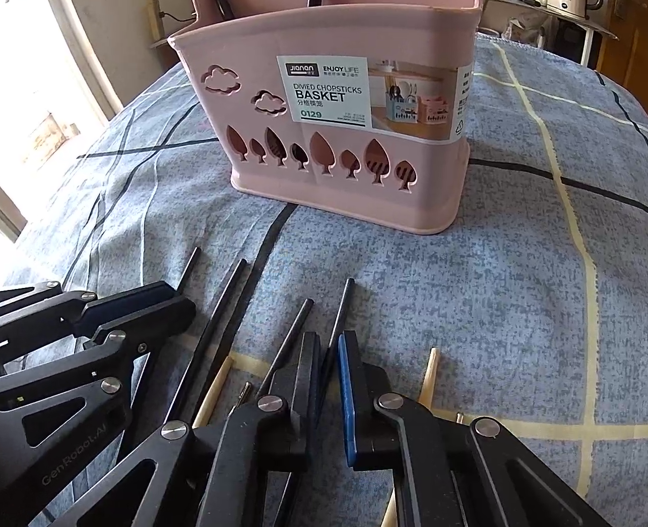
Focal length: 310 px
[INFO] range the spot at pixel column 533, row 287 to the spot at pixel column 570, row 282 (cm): 2.4
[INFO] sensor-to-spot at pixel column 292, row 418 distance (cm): 7.5
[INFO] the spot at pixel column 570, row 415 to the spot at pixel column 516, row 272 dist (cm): 7.2
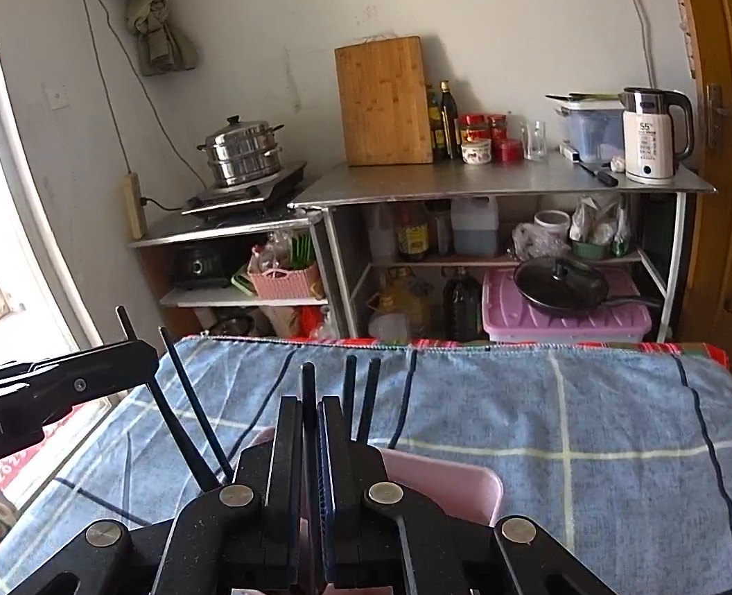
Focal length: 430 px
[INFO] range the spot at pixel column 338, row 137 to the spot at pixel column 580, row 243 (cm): 92.6
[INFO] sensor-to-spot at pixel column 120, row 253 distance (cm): 129.5
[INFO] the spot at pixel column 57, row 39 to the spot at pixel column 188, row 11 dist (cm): 57.4
